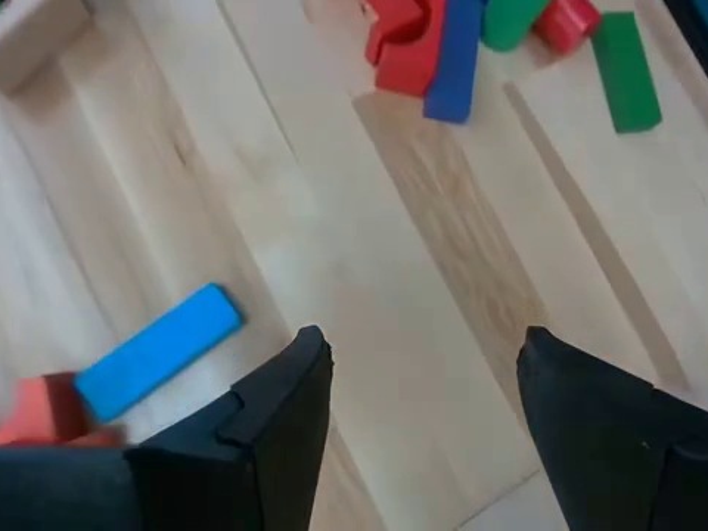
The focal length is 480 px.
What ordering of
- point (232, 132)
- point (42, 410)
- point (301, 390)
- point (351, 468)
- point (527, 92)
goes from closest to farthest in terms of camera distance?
point (301, 390)
point (42, 410)
point (351, 468)
point (232, 132)
point (527, 92)

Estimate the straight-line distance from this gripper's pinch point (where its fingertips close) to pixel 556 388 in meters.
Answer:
0.033

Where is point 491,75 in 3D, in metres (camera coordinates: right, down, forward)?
(0.084, -0.115, 0.286)

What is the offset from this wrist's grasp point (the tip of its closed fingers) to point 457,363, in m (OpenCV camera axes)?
(0.040, 0.033, 0.145)

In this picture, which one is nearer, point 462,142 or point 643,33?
point 462,142

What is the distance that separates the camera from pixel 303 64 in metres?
0.272

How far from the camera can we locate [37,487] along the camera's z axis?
3.7 centimetres

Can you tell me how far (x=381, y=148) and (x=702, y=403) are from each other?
23.9 centimetres

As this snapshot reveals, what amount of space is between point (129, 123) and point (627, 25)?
29.8 cm

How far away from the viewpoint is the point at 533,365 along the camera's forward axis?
0.305 feet

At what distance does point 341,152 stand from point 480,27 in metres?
0.112

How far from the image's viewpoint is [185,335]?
8.90 inches

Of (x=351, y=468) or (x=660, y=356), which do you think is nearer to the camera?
(x=351, y=468)

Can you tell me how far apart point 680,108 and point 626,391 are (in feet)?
1.018

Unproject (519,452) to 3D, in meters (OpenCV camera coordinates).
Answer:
(0.089, 0.100, 0.249)

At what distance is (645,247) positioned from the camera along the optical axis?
0.915 feet

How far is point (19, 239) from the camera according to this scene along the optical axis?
23.9 centimetres

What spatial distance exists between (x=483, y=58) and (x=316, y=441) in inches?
10.57

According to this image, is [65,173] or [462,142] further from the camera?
[462,142]

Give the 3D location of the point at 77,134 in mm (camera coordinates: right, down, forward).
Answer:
(-141, -67, 251)

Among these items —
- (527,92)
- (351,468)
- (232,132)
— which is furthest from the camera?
(527,92)

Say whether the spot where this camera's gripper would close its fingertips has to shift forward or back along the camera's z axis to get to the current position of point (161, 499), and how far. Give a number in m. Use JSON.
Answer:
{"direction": "back", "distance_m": 0.070}

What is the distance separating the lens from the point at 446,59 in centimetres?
26.7

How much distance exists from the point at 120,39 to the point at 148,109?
43 mm

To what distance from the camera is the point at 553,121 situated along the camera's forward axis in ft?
0.937

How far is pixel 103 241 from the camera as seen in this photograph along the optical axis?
0.244m

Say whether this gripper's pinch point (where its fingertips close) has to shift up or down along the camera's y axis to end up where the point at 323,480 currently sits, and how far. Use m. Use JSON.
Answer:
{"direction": "down", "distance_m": 0.086}
